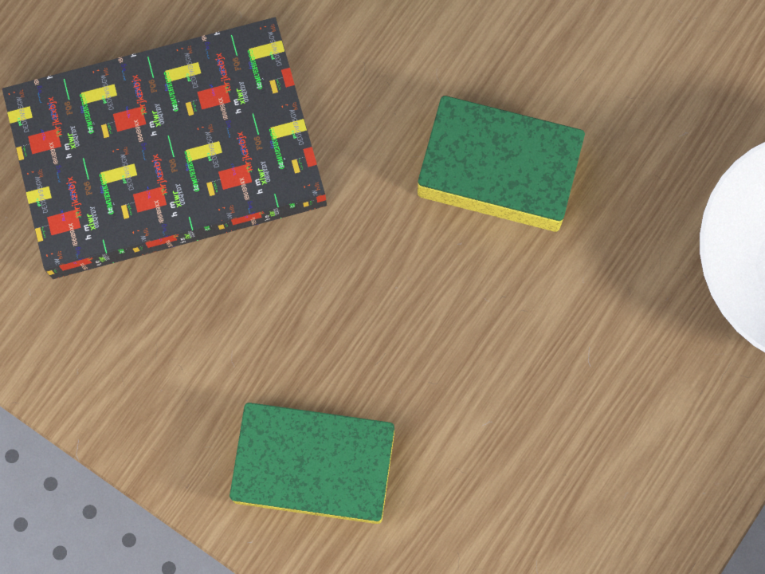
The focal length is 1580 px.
<question>depth of the book at pixel (162, 148)
I need it in inches.</question>
<answer>Estimated at 46.4 inches.</answer>
<question>how far away is the sponge at pixel (500, 163) from the camera in this shot
I need it in inches.</question>
<answer>Roughly 45.9 inches from the viewpoint.</answer>
<question>Depth of pixel (551, 200) from the viewer? I need it in inches.</question>
<answer>Its depth is about 45.7 inches.</answer>
<question>distance from camera to pixel (386, 424)? I need it in inches.</question>
<answer>Roughly 44.5 inches.</answer>
